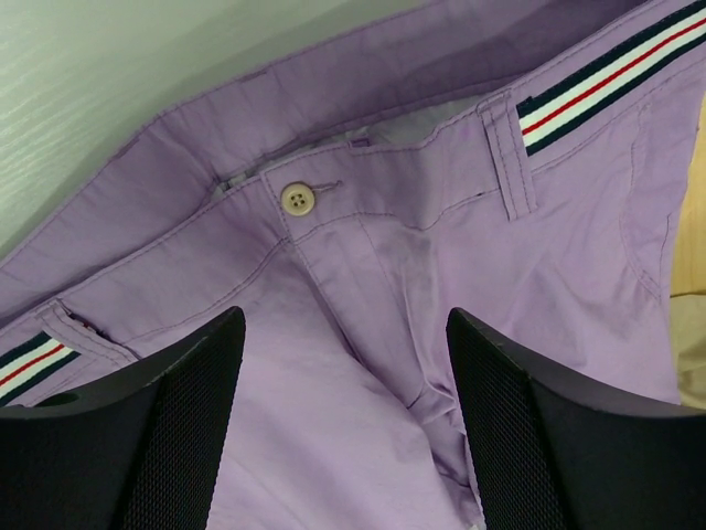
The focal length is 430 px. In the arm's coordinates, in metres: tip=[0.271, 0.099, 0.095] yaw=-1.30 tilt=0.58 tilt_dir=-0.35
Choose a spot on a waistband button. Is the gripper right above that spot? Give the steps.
Waistband button: at (297, 198)
Going straight down, the gripper lands at: (294, 251)
Error right in the image ~ 0.002 m
Error up in the image ~ 0.026 m
Image right, in the arm's axes = (cos(yaw), sin(yaw)) = (cos(-1.30), sin(-1.30)) = (0.267, -0.964)
Image up, in the arm's axes = (-sin(yaw), cos(yaw)) = (0.964, 0.267)
Move = error right * image right + error up * image up = 0.002 * (0.267, -0.964) + 0.026 * (0.964, 0.267) = (0.026, 0.005) m
New position = tip + move = (0.271, 0.099) + (0.026, 0.005) = (0.297, 0.104) m
Distance to move = sqrt(0.026**2 + 0.005**2) = 0.026 m
Lined up (within 0.02 m)? 0.026 >= 0.02, so no
